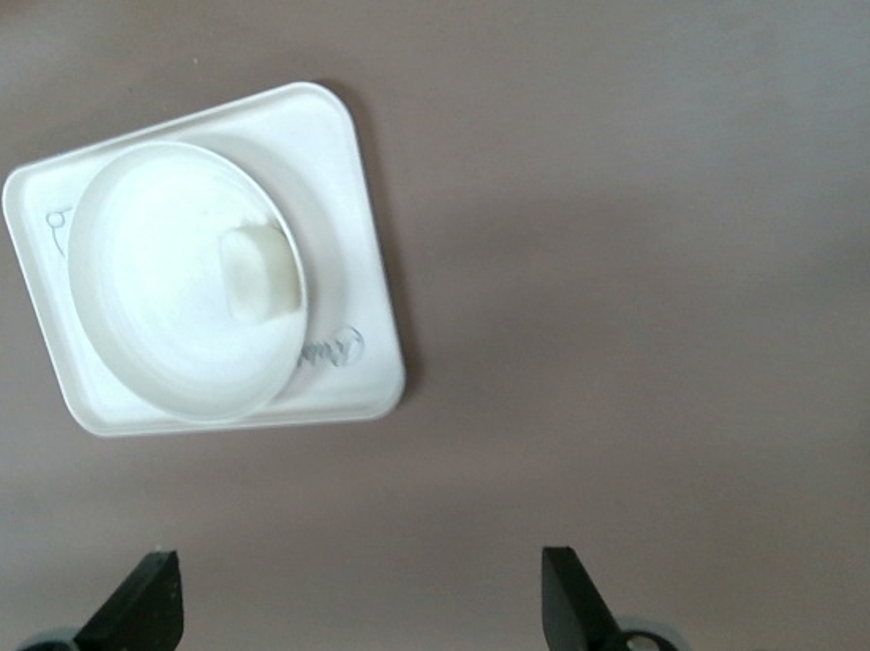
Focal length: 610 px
If you covered the half of the photo that does show the bun, which half would stay visible, right or left?
Answer:
Right
If the bun were shoved to the left across the picture, would it head toward the edge or the middle?
Answer:
The edge
